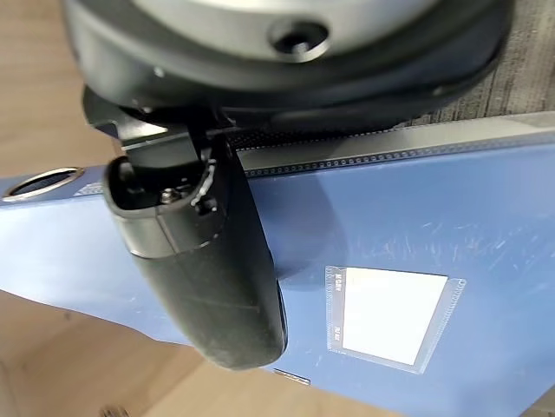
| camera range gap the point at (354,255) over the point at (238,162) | 4 cm |
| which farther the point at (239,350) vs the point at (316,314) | the point at (316,314) |
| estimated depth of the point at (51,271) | 14 cm |
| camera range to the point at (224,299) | 7 cm |
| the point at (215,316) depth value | 7 cm |
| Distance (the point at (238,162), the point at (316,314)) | 10 cm |
